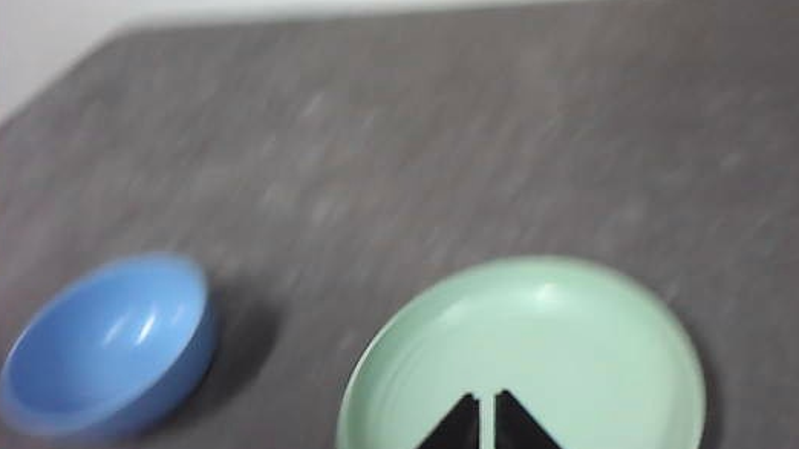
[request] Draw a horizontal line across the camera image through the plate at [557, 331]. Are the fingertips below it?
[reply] Yes
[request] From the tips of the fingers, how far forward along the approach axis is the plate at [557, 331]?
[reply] 0.277 metres
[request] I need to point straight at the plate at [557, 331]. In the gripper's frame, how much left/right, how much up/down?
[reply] Right by 0.046 metres / down by 0.131 metres
